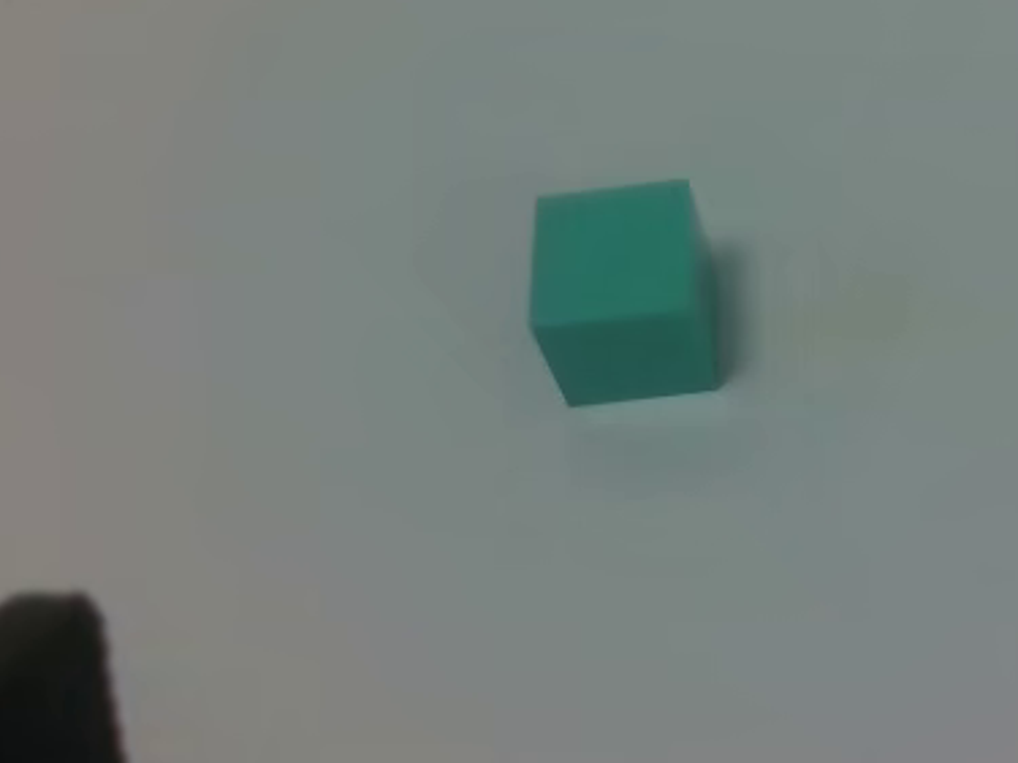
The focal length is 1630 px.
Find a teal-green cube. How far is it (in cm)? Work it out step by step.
Location: (623, 286)
Endpoints: (608, 191), (633, 396)
Span in the image = √((633 - 608)² + (396 - 191)²) = 207 px
Physical span ≈ 5.4 cm
Depth = focal length · physical span / span in the image = 1630 · 5.4 / 207 = 42.5 cm
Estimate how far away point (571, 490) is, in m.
0.42
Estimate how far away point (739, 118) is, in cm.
49.7
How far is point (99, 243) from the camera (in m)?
0.51
